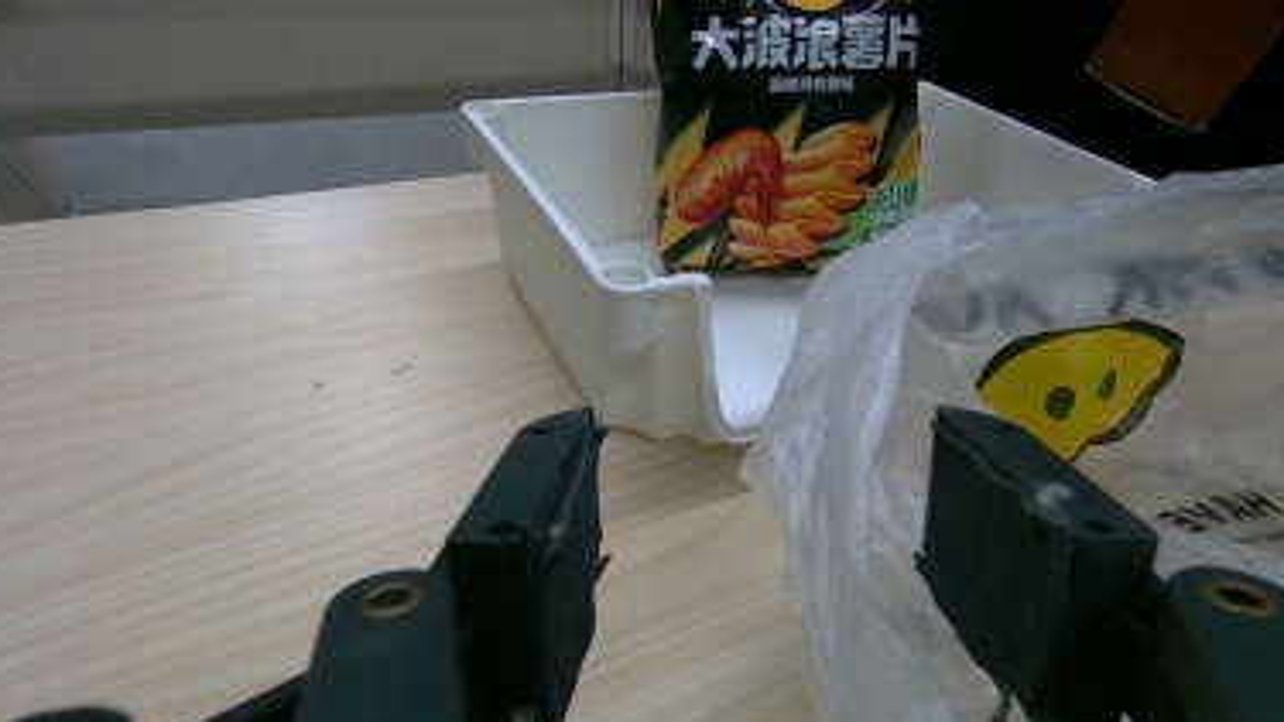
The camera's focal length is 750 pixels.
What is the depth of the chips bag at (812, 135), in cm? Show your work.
Physical span ≈ 12.8 cm
Edge pixels: (659, 135), (915, 135)
Span in the image = 915 - 659 = 256 px
Depth = focal length × physical span / span in the image = 750 × 12.8 / 256 = 37.5 cm
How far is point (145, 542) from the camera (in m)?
0.238
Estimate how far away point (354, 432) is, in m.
0.287
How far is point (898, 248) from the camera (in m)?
0.175
